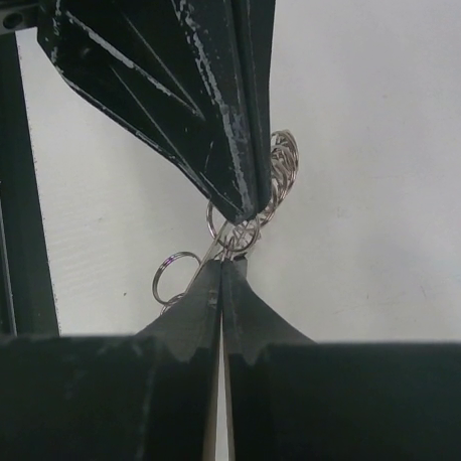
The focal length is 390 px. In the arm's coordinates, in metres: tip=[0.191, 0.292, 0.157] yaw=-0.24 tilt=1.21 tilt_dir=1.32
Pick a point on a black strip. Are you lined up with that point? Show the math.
Black strip: at (34, 307)
Going straight down, the gripper lands at: (217, 311)
Gap right in the picture ~ -0.133 m
Gap up in the picture ~ 0.002 m
Picture right, in the arm's axes = (cos(yaw), sin(yaw)) = (cos(-0.24), sin(-0.24)) = (0.971, -0.238)
Picture up, in the arm's axes = (-sin(yaw), cos(yaw)) = (0.238, 0.971)
Move = gap right * picture right + gap up * picture up = -0.133 * (0.971, -0.238) + 0.002 * (0.238, 0.971) = (-0.129, 0.034) m
Target = tip + move = (0.191, 0.292) + (-0.129, 0.034) = (0.062, 0.326) m
Length of the move = sqrt((-0.129)**2 + 0.034**2) = 0.133 m
Lined up (within 0.02 m)? 0.133 >= 0.02, so no
